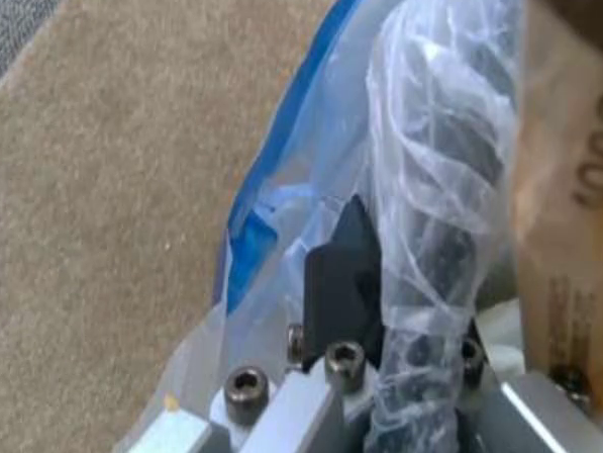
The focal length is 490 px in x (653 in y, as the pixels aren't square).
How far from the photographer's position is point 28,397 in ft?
1.097

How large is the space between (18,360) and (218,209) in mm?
161

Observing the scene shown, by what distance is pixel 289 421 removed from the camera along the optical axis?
0.081 m

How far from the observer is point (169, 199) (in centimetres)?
39.7

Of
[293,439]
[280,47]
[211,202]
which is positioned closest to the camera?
[293,439]

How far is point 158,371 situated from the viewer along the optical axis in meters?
0.357

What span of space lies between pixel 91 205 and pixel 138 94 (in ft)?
0.271

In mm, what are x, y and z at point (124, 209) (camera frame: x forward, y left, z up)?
(386, 136, 9)

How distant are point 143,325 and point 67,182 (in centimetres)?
10.3

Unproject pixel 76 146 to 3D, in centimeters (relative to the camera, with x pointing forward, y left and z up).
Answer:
(39.2, 17.6, 4.7)

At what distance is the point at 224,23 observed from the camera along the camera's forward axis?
457mm

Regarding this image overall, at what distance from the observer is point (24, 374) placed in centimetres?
33.8

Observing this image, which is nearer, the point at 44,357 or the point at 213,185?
the point at 44,357

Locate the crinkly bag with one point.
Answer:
(437, 177)

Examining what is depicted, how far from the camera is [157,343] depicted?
36.3 cm

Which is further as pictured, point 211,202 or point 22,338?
point 211,202

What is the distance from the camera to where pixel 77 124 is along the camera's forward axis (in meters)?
0.398

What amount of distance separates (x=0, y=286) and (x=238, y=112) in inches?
8.13
